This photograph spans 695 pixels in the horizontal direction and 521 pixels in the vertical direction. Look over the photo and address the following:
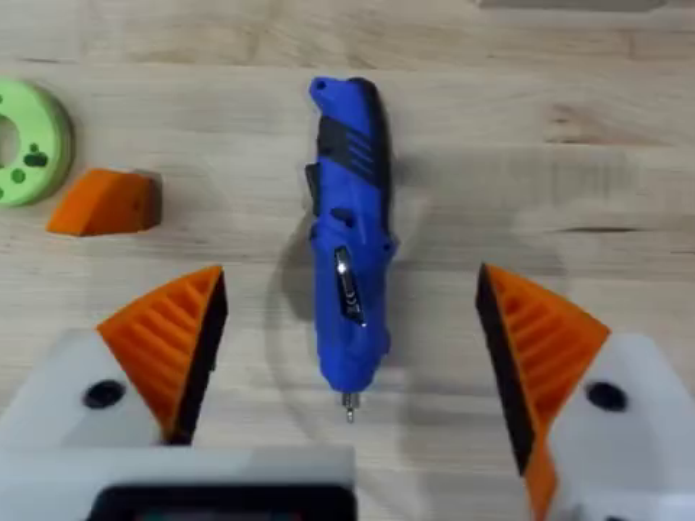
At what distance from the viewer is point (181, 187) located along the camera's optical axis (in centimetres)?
37.3

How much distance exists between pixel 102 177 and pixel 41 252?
0.347 feet

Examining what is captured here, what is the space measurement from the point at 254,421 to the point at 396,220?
0.178m

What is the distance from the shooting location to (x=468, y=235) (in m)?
0.371

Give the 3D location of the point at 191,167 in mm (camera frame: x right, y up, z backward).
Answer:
(-110, 66, -371)

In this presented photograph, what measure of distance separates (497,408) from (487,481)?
5.4cm

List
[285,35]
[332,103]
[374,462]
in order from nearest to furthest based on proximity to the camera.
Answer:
[332,103] → [285,35] → [374,462]

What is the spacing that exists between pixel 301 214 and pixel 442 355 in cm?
14.1

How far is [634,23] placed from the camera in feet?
1.170

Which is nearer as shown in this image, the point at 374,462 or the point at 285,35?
the point at 285,35

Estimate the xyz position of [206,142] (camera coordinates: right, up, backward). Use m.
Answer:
(-0.099, 0.083, -0.369)

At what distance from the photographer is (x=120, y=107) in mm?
368

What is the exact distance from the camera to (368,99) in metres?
0.333

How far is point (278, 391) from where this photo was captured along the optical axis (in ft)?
1.261

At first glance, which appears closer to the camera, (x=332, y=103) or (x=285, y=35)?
(x=332, y=103)

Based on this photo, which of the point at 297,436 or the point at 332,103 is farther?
the point at 297,436

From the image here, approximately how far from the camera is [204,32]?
14.29 inches

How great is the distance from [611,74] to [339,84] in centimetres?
18.7

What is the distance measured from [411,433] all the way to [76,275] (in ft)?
0.878

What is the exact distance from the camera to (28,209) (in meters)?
0.376

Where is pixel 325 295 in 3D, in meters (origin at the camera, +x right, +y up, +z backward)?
(-0.014, -0.023, -0.338)

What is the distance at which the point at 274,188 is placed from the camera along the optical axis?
0.371m

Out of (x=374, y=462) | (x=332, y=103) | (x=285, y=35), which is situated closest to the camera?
(x=332, y=103)
